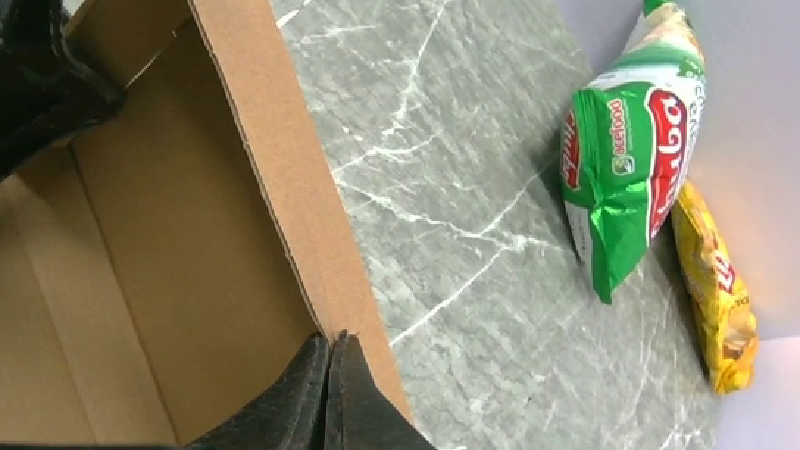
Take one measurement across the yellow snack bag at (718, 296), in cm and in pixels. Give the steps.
True size ≈ 22.7 cm
Edge pixels: (690, 183), (742, 387)
Apparent size = √((742 - 690)² + (387 - 183)²) = 211 px
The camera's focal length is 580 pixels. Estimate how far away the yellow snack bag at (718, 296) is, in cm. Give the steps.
Distance = focal length · true size / apparent size = 580 · 22.7 / 211 = 62.4 cm
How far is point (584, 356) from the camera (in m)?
0.47
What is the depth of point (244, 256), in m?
0.18
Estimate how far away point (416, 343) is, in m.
0.35
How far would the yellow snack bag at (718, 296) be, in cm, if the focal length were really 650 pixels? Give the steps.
Distance = focal length · true size / apparent size = 650 · 22.7 / 211 = 69.9 cm
